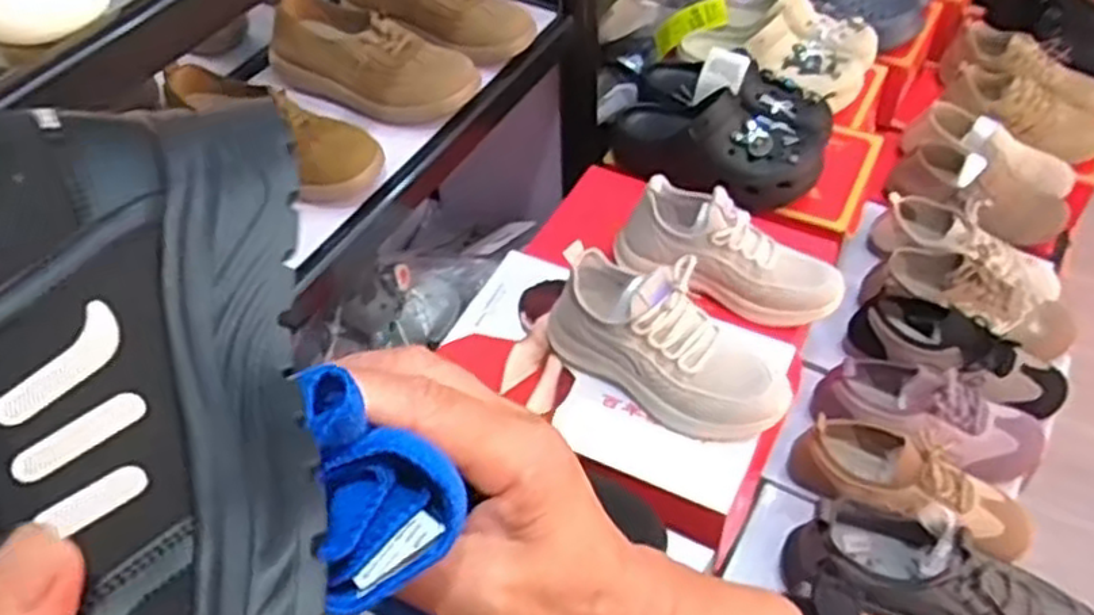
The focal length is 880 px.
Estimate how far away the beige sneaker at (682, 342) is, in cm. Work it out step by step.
Edges: (564, 252), (792, 395)
Actual span across the line of sight ≈ 24.5 cm
Apparent span = √((792 - 564)² + (395 - 252)²) = 269 px
Distance from the camera = focal length · actual span / apparent span = 880 · 24.5 / 269 = 80.1 cm
